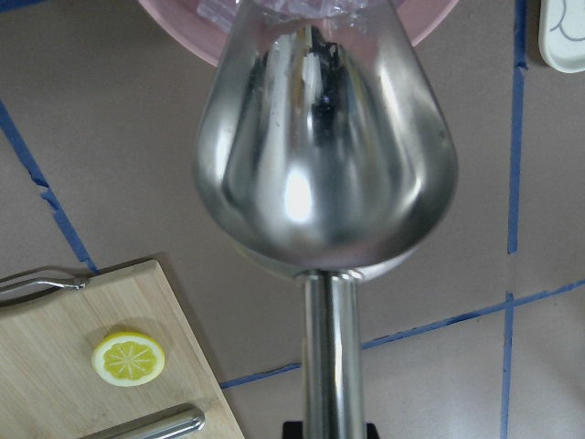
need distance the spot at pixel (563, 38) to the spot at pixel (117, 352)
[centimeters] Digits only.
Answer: 46.7
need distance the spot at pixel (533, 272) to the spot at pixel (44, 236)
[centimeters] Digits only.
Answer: 48.5
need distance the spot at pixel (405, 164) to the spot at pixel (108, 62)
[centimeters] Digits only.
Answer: 25.1
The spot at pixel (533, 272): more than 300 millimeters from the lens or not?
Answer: yes
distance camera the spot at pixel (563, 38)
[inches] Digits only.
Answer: 13.4
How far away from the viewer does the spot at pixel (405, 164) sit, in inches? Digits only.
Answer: 5.3
